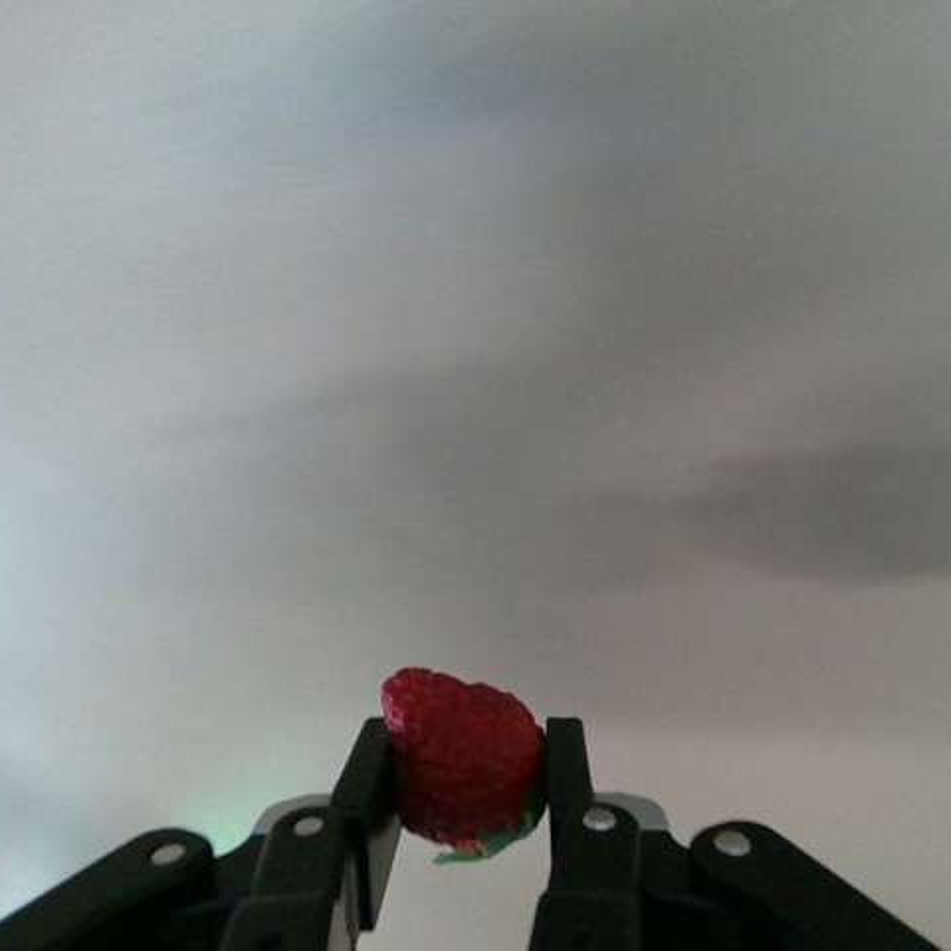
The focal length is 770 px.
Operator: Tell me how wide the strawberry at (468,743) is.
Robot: About 2.8 centimetres, judging by the image.
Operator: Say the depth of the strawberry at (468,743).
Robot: Depth: 14.1 centimetres.
